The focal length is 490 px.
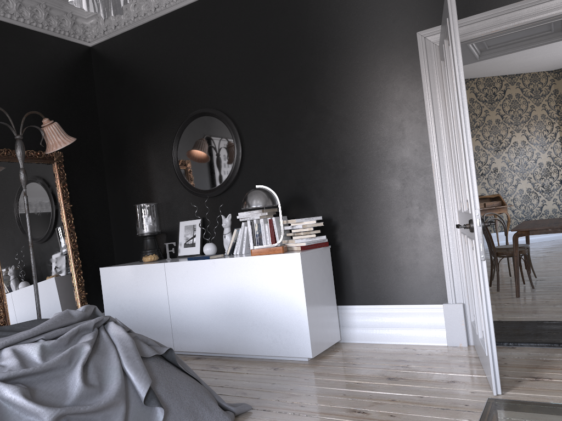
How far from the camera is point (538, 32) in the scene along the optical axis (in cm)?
388

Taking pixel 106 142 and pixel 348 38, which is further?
pixel 106 142

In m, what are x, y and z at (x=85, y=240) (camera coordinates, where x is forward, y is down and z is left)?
(5.58, 0.23, 2.24)

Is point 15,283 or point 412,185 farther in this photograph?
point 15,283

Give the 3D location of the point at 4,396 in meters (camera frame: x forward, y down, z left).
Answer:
(2.00, 0.72, 1.14)

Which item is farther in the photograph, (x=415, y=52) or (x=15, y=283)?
(x=15, y=283)

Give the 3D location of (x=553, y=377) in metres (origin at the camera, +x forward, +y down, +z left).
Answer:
(2.98, 0.97, -1.67)

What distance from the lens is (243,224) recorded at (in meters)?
4.47

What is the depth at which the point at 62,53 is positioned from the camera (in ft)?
18.3

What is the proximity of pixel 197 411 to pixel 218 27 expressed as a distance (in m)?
3.78

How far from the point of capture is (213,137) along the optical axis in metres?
4.99

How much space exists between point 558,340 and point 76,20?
5.92 meters

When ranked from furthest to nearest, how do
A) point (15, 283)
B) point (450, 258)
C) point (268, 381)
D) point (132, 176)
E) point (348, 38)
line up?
point (132, 176)
point (15, 283)
point (348, 38)
point (450, 258)
point (268, 381)

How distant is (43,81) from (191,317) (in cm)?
312

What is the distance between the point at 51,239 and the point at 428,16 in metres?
4.20

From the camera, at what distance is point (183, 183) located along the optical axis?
5205 millimetres

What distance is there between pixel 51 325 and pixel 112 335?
1.07ft

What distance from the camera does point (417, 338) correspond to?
4.02 m

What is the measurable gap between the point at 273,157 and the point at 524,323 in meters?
2.69

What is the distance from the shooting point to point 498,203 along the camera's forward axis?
10.5m

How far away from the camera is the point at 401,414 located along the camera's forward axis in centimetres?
270

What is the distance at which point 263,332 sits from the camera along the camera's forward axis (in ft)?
13.3

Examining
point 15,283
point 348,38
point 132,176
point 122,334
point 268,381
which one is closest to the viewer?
point 122,334
